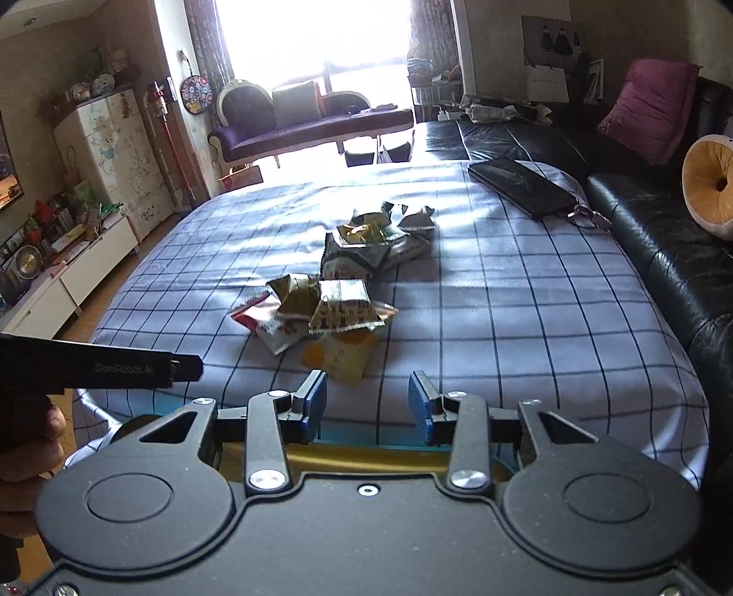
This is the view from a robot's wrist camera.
> Looking at this photo, what's the depth of the point at (602, 280)?
The range from the camera to the point at (602, 280) is 25.5 cm.
> Compared with the point at (403, 244), is the point at (464, 368) farther from the camera? Return a boolean.
False
> Compare the point at (90, 300) with the point at (220, 49): which one is closer to the camera?
Looking at the point at (90, 300) and the point at (220, 49), the camera sits closer to the point at (90, 300).
> So how far away from us is the point at (394, 375) in this picture?
The camera is separated from the point at (394, 375) by 22.9 cm.
> Say whether the point at (565, 297) is located less than 40 cm from the camera that shot this. Return a boolean.
True
